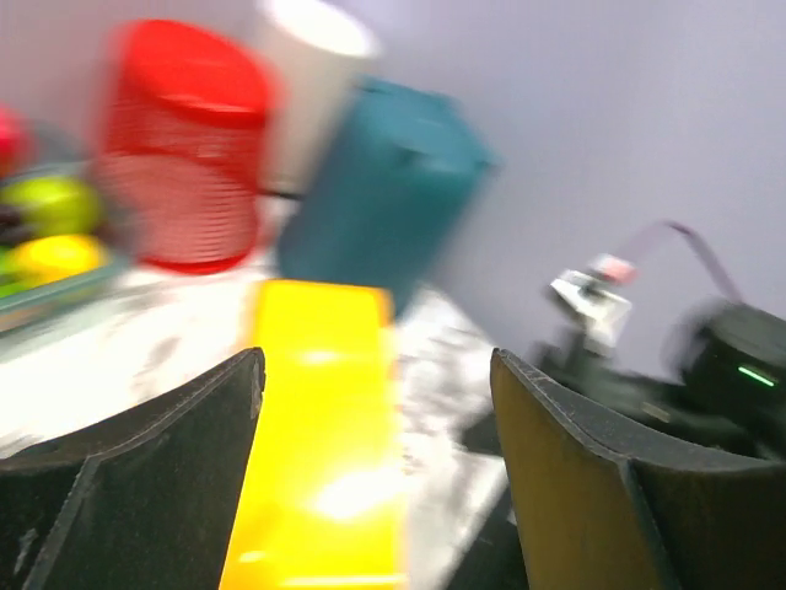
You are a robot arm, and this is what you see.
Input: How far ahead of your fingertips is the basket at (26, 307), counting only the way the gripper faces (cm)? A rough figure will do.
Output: about 18 cm
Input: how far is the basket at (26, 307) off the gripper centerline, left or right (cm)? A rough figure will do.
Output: left: 32 cm
